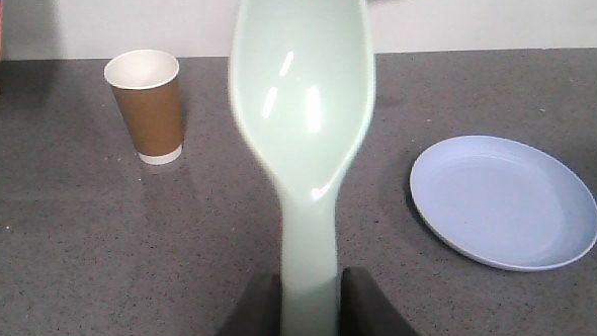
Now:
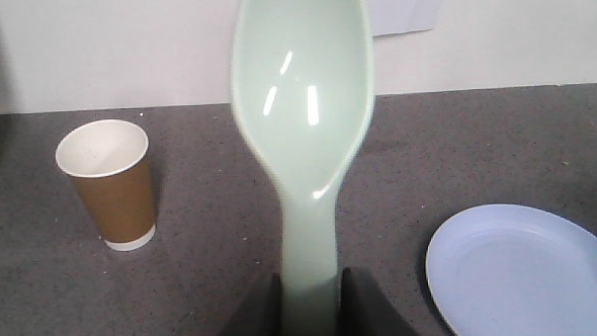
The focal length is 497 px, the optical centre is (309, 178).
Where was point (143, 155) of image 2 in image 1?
[174, 76]
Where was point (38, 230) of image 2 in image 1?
[83, 147]
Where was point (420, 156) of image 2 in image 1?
[413, 102]
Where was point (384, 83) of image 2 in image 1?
[384, 43]
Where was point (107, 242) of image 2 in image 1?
[141, 155]
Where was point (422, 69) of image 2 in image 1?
[419, 29]
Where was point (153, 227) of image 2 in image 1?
[180, 146]
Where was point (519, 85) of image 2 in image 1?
[508, 48]
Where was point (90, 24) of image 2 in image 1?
out of view
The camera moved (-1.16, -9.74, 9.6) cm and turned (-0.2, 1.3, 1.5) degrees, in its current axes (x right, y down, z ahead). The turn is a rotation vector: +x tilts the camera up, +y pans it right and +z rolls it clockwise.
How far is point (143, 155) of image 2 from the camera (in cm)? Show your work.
Match in image 1: (174, 76)
Lens distortion: small
Without the rotation = (174, 76) rotated by (0.2, -1.3, -1.5) degrees = (159, 77)
Shift in y = 77 - 155 = -78 px
Pixels from centre = 77 - 178 = -101 px
Depth = (focal length * move down - pixels from centre * move ahead) / shift = (497 * (-9.74) - (-101) * 9.6) / (-78) = (-4840.78 - (-969.6)) / (-78) = -3871.18 / (-78) = 49.6 cm
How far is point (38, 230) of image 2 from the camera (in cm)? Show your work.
Match in image 1: (83, 147)
Lens distortion: small
Without the rotation = (83, 147) rotated by (0.2, -1.3, -1.5) degrees = (68, 151)
Shift in y = 151 - 230 = -79 px
Pixels from centre = 151 - 178 = -27 px
Depth = (focal length * move down - pixels from centre * move ahead) / shift = (497 * (-9.74) - (-27) * 9.6) / (-79) = (-4840.78 - (-259.2)) / (-79) = -4581.58 / (-79) = 58.0 cm
